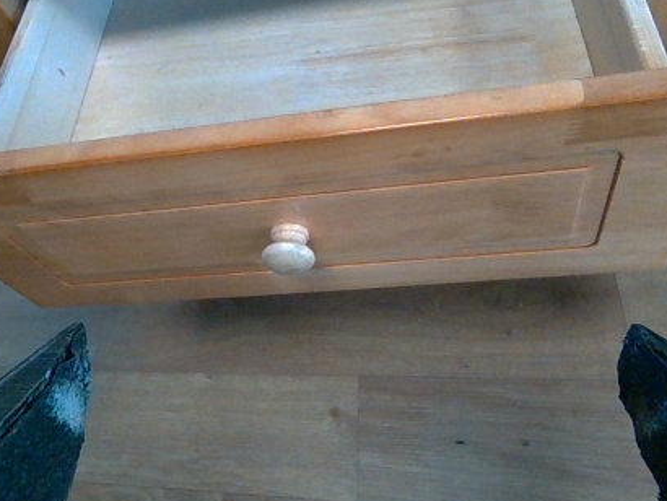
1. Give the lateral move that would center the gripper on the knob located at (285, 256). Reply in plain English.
Around 0.4 in to the left.
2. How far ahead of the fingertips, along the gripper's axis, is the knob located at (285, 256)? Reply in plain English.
About 6.7 in, forward only.
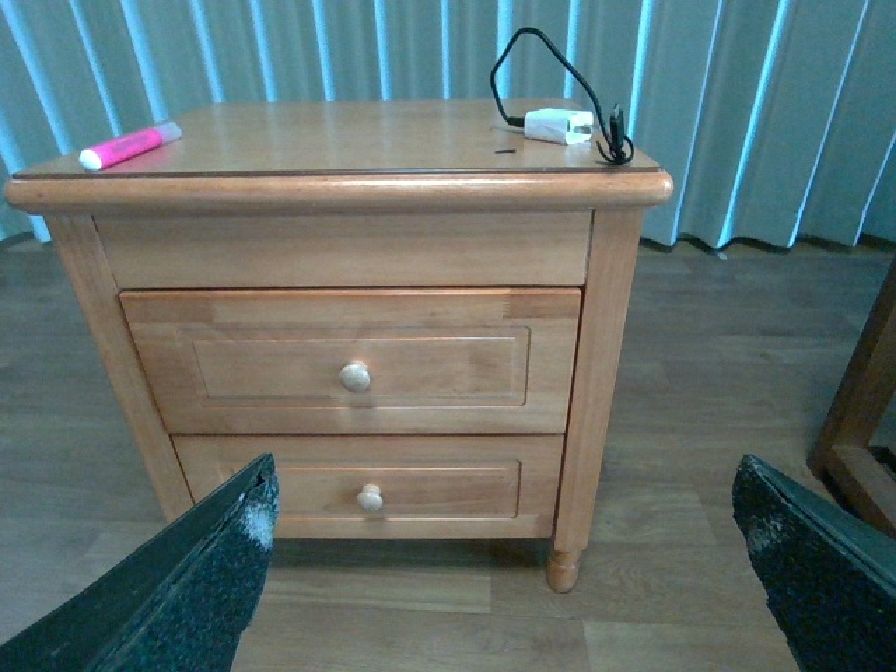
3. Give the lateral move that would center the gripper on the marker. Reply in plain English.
Around 10.6 in to the left.
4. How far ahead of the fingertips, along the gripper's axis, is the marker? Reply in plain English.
About 14.2 in, forward only.
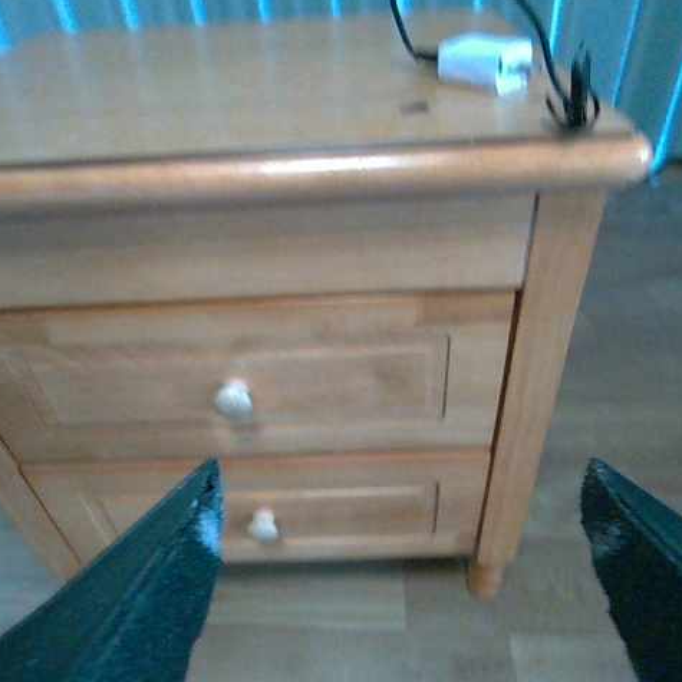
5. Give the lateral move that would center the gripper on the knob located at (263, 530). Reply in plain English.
Around 3.1 in to the left.
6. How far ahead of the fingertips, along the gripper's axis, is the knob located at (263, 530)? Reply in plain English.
About 10.3 in, forward only.
